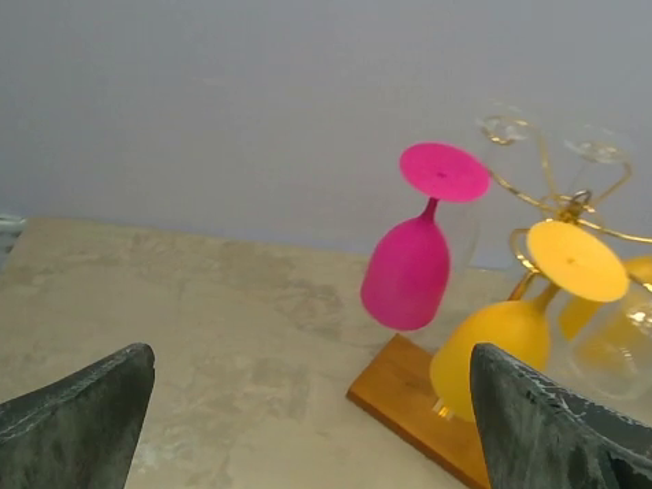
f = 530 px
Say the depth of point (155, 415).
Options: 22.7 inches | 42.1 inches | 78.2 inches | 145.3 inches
22.7 inches
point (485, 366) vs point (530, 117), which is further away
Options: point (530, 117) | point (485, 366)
point (530, 117)
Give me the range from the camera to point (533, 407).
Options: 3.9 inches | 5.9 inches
3.9 inches
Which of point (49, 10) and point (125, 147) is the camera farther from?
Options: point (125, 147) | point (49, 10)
point (125, 147)
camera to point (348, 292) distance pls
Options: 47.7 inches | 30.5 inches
30.5 inches
